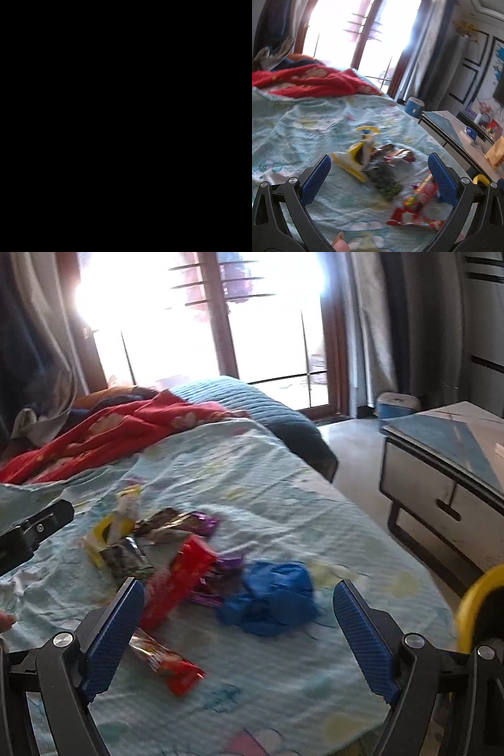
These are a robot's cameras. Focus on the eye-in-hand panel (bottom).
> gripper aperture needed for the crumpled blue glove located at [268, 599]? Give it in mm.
74 millimeters
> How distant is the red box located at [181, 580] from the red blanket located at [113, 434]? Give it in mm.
441 millimeters
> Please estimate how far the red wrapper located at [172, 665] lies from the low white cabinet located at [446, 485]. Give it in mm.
820 millimeters
